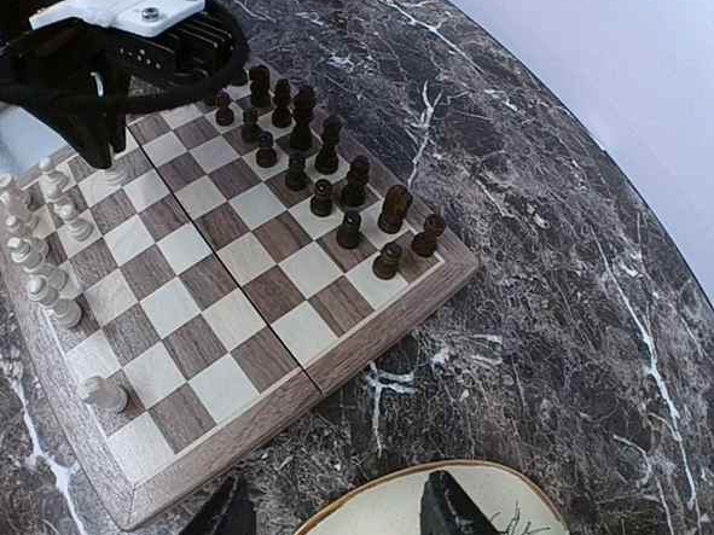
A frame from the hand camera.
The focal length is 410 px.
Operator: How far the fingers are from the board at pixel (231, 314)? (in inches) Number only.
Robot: 6.5
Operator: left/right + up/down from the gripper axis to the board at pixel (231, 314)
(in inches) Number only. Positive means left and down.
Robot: [2.5, 1.4]
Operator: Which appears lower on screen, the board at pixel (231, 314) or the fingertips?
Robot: the fingertips
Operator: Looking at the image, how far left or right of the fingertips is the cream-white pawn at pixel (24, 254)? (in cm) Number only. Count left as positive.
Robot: 18.3
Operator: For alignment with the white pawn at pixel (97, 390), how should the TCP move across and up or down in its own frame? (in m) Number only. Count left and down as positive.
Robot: [0.132, 0.051]
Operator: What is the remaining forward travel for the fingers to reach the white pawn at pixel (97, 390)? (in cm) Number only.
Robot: 8.9
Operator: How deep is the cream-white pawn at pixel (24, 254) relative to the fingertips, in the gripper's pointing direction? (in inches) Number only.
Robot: 4.7
